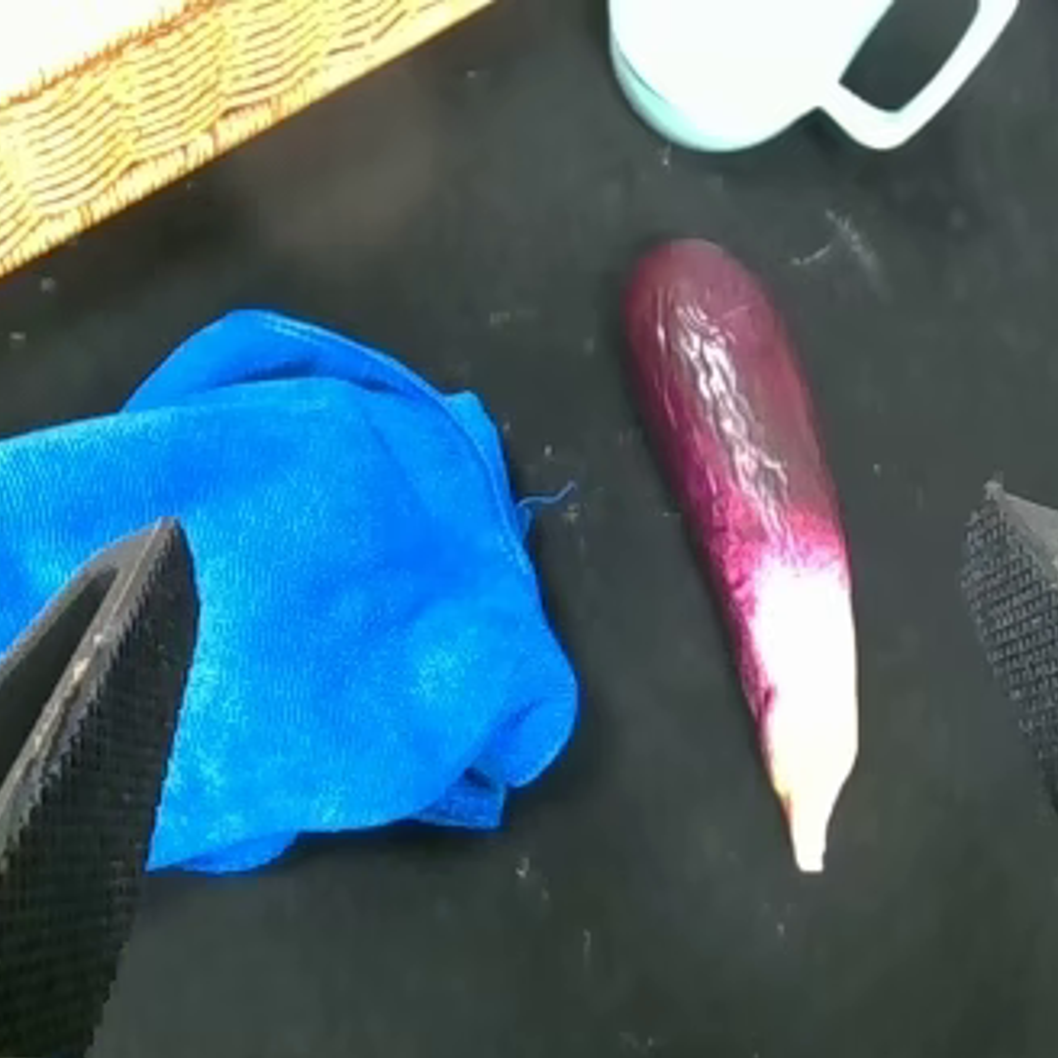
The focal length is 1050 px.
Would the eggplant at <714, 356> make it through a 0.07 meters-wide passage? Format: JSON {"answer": true}
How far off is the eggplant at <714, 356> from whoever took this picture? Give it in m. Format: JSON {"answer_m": 0.272}
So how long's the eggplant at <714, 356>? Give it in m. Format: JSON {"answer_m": 0.149}
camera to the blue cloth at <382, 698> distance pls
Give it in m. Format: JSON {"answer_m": 0.232}
